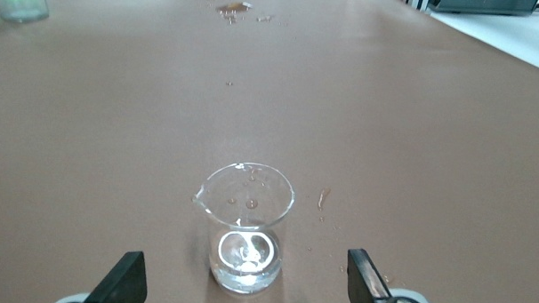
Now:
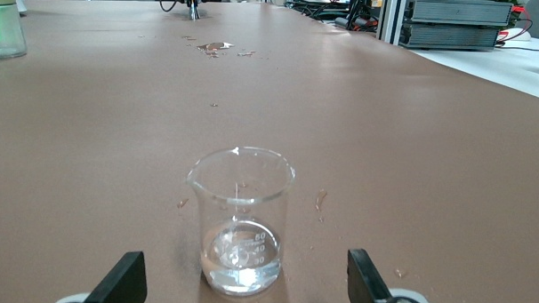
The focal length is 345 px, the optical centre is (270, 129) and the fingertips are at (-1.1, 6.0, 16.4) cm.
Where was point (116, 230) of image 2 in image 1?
[135, 222]
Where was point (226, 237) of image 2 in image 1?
[230, 241]
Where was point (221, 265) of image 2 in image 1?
[225, 266]
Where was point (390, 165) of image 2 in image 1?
[396, 160]
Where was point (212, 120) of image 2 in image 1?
[226, 102]
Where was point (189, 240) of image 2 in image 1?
[201, 235]
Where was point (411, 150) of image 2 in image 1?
[420, 143]
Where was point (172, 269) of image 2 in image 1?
[184, 264]
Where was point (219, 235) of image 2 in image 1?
[223, 240]
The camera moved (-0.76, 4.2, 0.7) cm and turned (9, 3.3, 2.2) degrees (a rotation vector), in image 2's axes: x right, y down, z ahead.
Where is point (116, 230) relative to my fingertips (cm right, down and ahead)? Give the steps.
In image 1: (135, 222)
Lens distortion: small
Without the rotation = (135, 222) rotated by (-9, -3.3, -2.2) degrees = (108, 293)
Shift in y = 293 - 230 = 63 px
Pixels from centre = 293 - 129 = 164 px
Depth = (focal length × move down - pixels from centre × move ahead) / shift = (345 × 4.2 - 164 × 0.7) / 63 = (1449 - 114.8) / 63 = 1334.2 / 63 = 21.2 cm
Right of the camera = (x - centre x) × depth / focal length = (116 - 270) × 21.2 / 345 = -9.5 cm
Down from the camera = (y - centre y) × depth / focal length = (230 - 129) × 21.2 / 345 = 6.2 cm
From the fingertips = (right, down, depth) - fingertips = (-9.5, 6.2, 21.2) - (-1.1, 6.0, 16.4) = (-8.4, 0.2, 4.8) cm
Between the fingers? no
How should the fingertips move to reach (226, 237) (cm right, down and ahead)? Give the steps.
In image 1: (230, 241)
Lens distortion: small
Without the rotation = (230, 241) rotated by (-9, -3.3, -2.2) degrees = (212, 308)
Shift in y = 308 - 237 = 71 px
Pixels from centre = 308 - 129 = 179 px
Depth = (focal length × move down - pixels from centre × move ahead) / shift = (345 × 4.2 - 179 × 0.7) / 71 = (1449 - 125.3) / 71 = 1323.7 / 71 = 18.6 cm
Right of the camera = (x - centre x) × depth / focal length = (226 - 270) × 18.6 / 345 = -2.4 cm
Down from the camera = (y - centre y) × depth / focal length = (237 - 129) × 18.6 / 345 = 5.8 cm
From the fingertips = (right, down, depth) - fingertips = (-2.4, 5.8, 18.6) - (-1.1, 6.0, 16.4) = (-1.3, -0.2, 2.2) cm
Between the fingers? no
